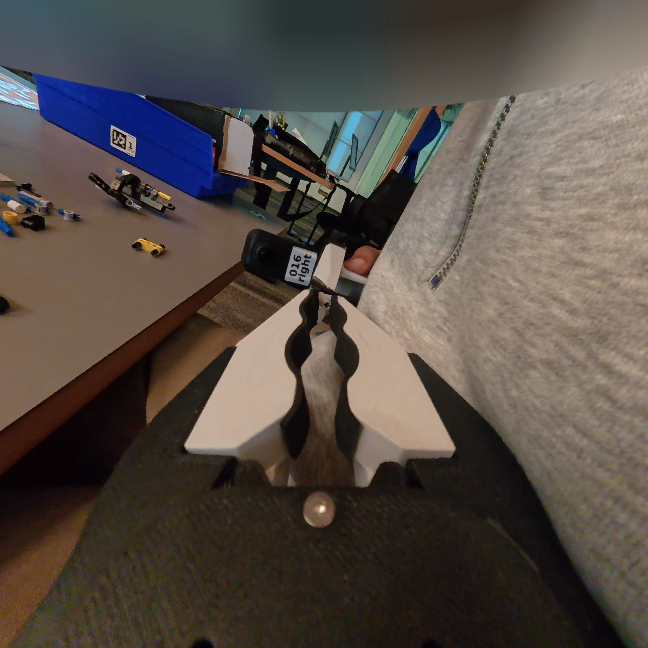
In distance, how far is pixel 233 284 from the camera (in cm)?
172.2

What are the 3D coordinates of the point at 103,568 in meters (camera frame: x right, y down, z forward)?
(-0.037, 0.041, 0.046)

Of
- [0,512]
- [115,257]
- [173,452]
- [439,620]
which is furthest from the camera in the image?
[115,257]

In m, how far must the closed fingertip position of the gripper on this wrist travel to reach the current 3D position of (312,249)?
0.17

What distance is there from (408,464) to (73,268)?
0.883 ft

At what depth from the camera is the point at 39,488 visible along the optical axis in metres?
0.15

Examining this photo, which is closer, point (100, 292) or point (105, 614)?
point (105, 614)

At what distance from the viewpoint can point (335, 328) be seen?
13.1 centimetres

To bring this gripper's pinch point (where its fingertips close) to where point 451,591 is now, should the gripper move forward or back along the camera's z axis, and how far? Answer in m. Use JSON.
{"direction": "back", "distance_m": 0.112}

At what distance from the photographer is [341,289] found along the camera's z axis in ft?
0.84

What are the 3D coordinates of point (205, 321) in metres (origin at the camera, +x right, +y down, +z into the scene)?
(-0.140, -0.003, 0.323)

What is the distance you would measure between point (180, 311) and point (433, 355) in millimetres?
216

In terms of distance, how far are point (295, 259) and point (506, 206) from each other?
0.752 ft

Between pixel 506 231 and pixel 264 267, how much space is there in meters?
0.24

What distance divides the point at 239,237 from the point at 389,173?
7.688 ft

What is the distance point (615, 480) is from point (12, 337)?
0.24 metres

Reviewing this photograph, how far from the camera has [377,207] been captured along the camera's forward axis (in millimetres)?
2360

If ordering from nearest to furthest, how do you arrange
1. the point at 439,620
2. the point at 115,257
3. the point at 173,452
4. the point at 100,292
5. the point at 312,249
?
the point at 439,620
the point at 173,452
the point at 100,292
the point at 115,257
the point at 312,249

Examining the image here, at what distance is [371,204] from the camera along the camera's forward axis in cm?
240.0

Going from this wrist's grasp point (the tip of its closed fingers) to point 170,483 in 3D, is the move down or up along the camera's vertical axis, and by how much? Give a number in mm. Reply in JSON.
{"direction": "down", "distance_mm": 48}

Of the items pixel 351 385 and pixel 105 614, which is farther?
pixel 351 385

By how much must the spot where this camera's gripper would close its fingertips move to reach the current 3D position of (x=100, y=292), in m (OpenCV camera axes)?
(-0.167, -0.009, 0.051)

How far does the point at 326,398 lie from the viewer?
0.15m

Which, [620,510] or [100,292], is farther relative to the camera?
[100,292]

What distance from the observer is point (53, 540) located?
0.14 m

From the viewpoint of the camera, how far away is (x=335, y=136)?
115.49 inches

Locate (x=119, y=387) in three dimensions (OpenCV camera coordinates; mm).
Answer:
(-155, 48, 206)
